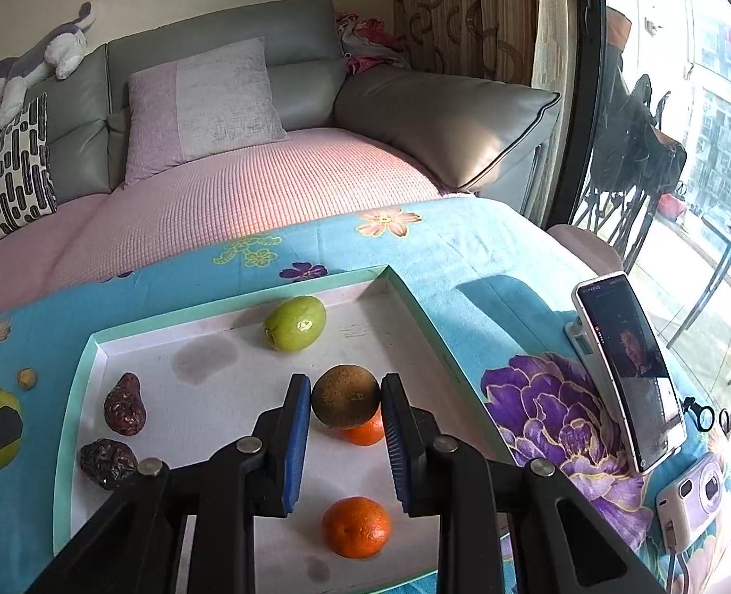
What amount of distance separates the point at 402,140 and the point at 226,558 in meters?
0.674

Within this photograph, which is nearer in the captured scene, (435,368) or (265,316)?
(435,368)

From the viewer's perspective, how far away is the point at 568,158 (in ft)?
2.576

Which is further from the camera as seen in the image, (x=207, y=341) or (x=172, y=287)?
(x=172, y=287)

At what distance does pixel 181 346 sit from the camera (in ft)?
0.828

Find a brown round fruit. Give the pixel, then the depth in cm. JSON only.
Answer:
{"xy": [345, 395], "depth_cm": 11.6}

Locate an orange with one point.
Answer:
[363,432]

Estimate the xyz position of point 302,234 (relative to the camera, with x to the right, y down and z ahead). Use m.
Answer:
(-0.075, -0.074, 0.379)

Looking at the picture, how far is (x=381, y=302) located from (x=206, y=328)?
0.160m

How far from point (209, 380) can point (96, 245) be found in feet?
1.290

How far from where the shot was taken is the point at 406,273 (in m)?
0.324

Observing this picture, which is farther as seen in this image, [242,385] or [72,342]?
[72,342]

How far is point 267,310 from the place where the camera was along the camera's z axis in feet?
0.895

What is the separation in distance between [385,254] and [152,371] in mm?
258

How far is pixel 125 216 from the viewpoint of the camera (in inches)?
17.90

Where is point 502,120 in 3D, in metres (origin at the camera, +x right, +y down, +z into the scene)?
(0.240, -0.300, 0.466)

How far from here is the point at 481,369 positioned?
0.235m

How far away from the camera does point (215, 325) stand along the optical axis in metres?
0.264

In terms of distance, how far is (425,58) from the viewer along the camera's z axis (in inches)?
39.23
